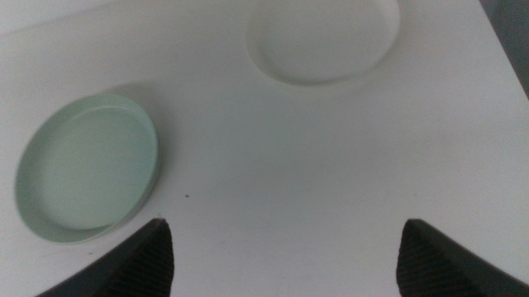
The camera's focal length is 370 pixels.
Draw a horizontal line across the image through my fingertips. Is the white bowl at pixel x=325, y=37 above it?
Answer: Yes.
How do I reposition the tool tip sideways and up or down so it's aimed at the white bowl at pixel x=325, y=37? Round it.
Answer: Move 0.07m right and 0.04m up.
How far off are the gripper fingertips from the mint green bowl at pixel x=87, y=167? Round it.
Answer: The mint green bowl at pixel x=87, y=167 is 0.42m away.
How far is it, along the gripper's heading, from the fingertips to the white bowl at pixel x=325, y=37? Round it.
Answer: Roughly 0.38m.
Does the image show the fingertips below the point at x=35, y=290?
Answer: No.
